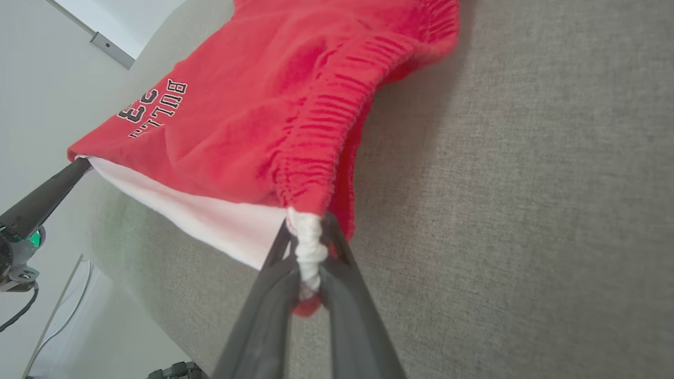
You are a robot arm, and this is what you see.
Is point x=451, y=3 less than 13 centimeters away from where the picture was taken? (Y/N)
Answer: N
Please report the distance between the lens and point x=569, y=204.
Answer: I'd estimate 11.2 centimeters.
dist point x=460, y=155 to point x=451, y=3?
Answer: Around 8.7 centimeters, point to point.
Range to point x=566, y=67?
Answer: 13.6 centimeters or so.
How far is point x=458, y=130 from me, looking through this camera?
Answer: That's 14.7 centimeters.
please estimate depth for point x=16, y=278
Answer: Point x=16, y=278 sits about 22.9 centimeters away.
